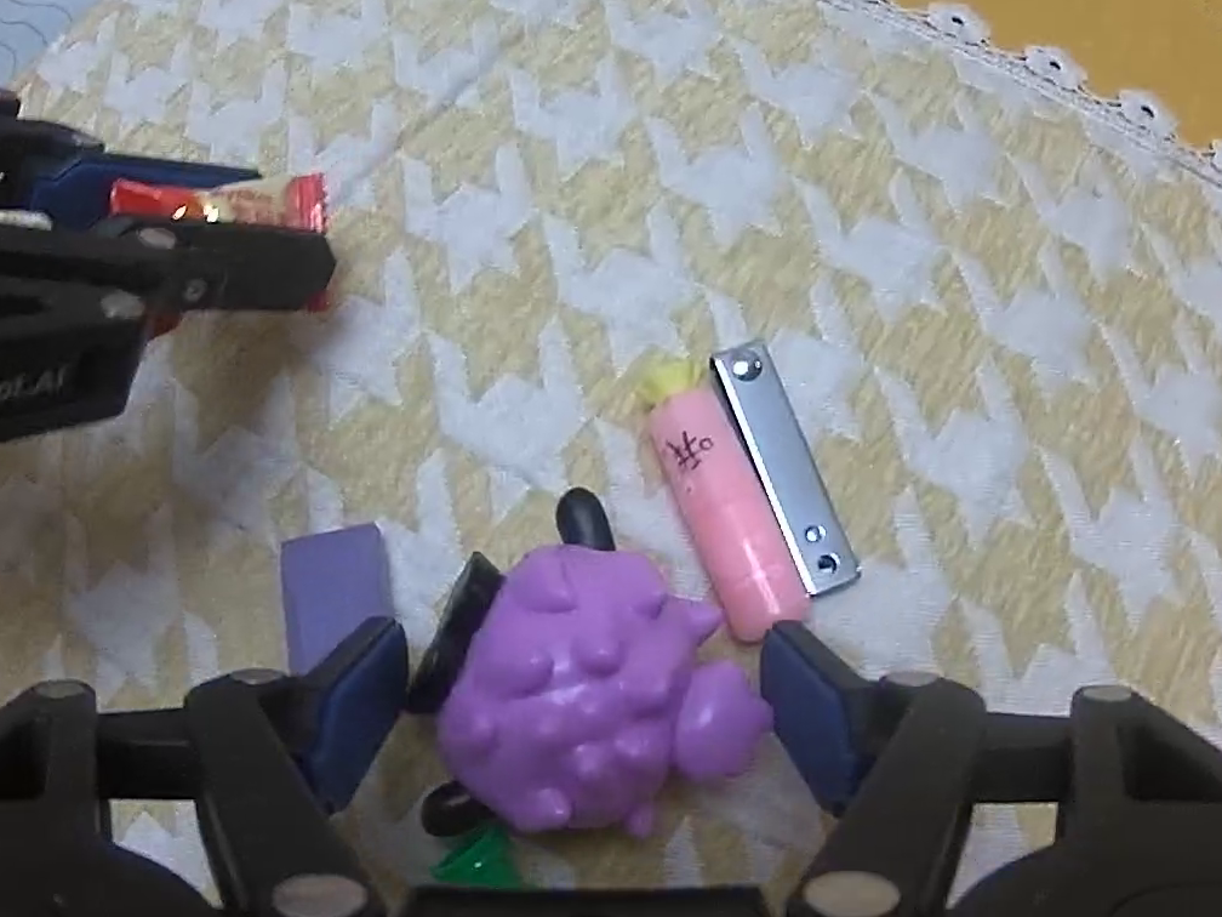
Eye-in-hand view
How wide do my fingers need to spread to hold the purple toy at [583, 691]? roughly 4.2 centimetres
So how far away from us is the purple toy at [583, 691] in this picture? roughly 12.7 centimetres
